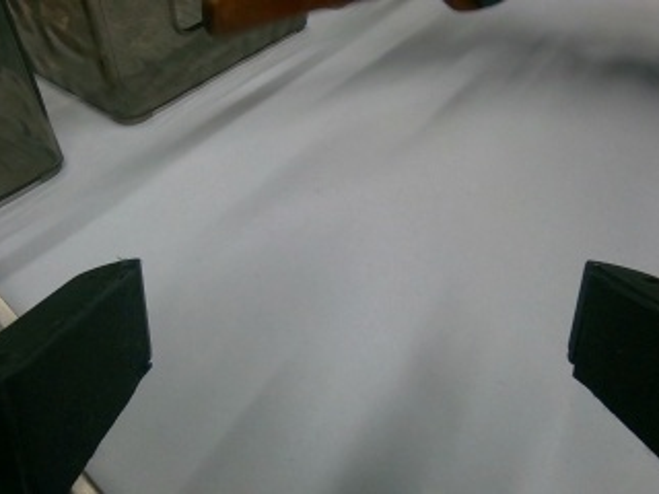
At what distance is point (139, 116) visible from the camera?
204mm

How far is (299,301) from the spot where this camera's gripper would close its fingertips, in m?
0.049

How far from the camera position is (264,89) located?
23.9 centimetres

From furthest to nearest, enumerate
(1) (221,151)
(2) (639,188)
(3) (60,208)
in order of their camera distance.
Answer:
(2) (639,188) → (1) (221,151) → (3) (60,208)

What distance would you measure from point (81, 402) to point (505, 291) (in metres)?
0.149

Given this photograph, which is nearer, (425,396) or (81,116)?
(425,396)

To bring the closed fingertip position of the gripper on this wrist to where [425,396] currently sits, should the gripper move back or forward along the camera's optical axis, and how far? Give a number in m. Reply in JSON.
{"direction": "forward", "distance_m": 0.028}

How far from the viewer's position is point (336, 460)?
126mm

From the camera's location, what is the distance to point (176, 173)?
0.190 m

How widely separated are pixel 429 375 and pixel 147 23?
0.176 metres

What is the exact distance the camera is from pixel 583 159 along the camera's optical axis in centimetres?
23.7

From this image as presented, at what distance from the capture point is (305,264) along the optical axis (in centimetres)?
16.9

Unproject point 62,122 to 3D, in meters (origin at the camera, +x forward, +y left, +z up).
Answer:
(0.202, 0.123, 0.057)

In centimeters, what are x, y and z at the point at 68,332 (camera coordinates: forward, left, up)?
(6.5, 3.9, -1.3)

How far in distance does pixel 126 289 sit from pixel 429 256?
0.127 meters

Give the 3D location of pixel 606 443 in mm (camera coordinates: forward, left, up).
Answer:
(140, -86, -61)

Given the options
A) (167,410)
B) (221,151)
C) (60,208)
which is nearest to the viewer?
(167,410)

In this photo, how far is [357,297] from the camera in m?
0.163

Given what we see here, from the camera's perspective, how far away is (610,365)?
75 mm

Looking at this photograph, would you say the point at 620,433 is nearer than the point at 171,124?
Yes

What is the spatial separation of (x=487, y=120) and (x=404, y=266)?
4.82 inches

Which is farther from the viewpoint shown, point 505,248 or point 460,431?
point 505,248

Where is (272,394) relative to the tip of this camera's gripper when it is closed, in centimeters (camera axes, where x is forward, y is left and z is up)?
(2.2, 2.4, -3.7)

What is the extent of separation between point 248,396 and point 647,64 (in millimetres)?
358

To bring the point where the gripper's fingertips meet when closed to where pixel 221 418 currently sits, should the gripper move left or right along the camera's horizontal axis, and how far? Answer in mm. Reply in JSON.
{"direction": "left", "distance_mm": 38}

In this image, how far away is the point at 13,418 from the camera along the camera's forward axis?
5.6 cm

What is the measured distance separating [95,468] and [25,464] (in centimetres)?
6.9
